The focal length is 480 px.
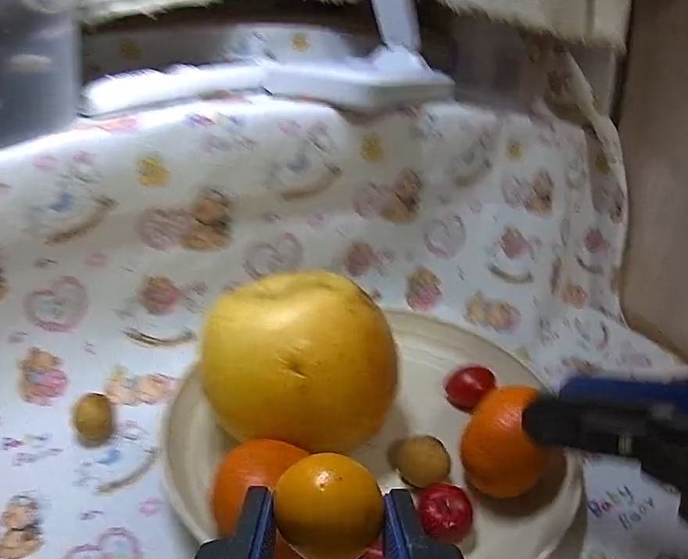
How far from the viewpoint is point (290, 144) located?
26.7 cm

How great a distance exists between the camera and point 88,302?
9.64 inches

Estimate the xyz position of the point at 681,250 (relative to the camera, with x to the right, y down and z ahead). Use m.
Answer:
(0.299, -0.042, 0.354)

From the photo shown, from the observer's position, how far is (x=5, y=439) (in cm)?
20.6

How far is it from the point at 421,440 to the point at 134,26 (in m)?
0.337

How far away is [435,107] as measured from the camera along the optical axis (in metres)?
0.313

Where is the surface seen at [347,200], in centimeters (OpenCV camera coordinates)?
(0.2, -5.0, 30.3)

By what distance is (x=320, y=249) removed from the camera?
30.8cm

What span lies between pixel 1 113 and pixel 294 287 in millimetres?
181

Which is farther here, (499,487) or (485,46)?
(485,46)

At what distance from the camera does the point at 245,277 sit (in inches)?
11.43

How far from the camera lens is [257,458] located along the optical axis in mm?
160

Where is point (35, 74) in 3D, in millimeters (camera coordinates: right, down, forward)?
(-154, -116, 196)

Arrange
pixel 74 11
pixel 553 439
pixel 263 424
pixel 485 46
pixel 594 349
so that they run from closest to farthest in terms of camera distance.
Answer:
pixel 553 439
pixel 263 424
pixel 74 11
pixel 485 46
pixel 594 349

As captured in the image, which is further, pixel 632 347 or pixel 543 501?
pixel 632 347

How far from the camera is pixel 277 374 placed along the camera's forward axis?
0.175 m

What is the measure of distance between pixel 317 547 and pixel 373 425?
0.097 meters

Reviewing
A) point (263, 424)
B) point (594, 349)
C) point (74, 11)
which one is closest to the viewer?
point (263, 424)

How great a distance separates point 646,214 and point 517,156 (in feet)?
0.474

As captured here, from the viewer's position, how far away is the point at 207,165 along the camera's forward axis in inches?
9.80

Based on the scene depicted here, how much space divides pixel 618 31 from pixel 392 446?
309mm

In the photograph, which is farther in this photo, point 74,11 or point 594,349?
point 594,349

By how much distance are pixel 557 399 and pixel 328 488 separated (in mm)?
82
